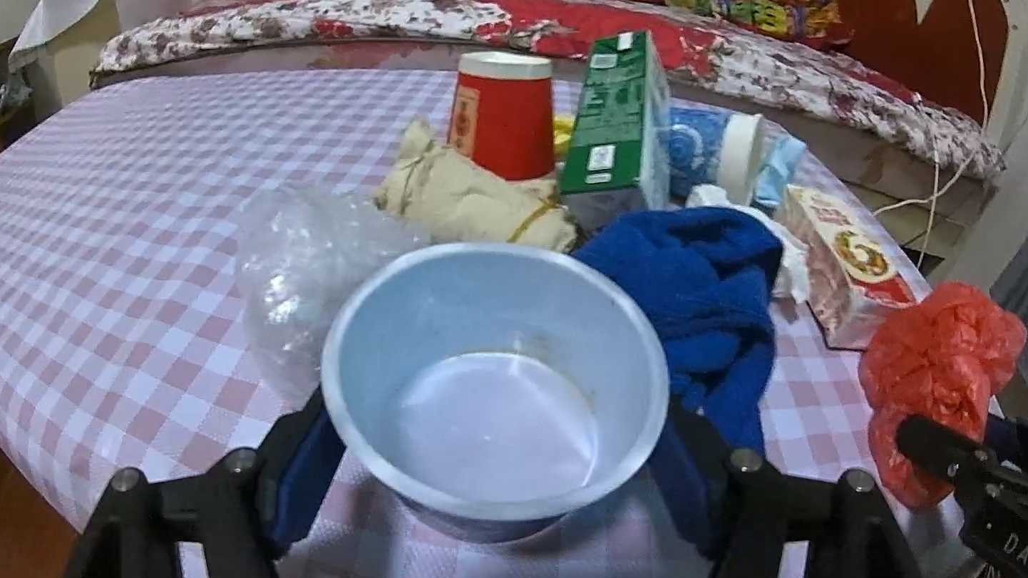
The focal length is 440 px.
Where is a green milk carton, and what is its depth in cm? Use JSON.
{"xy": [616, 122], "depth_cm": 19.1}
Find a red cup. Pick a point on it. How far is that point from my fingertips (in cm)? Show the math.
Where the fingertips would meet: pixel (488, 371), depth ≈ 13.1 cm
Red cup: pixel (503, 115), depth ≈ 22.4 cm
Forward = object depth - fingertip depth = 22.4 - 13.1 = 9.3 cm
Right of the fingertips ≈ 0.8 cm
Down from the fingertips ≈ -11.1 cm
Total distance = sqrt(forward^2 + right^2 + down^2) = sqrt(9.3^2 + 0.8^2 + (-11.1)^2) = 14.5 cm
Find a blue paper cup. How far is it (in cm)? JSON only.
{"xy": [496, 378], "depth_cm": 13.3}
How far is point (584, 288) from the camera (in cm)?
12.3
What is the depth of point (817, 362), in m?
0.16
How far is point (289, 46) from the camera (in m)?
0.53
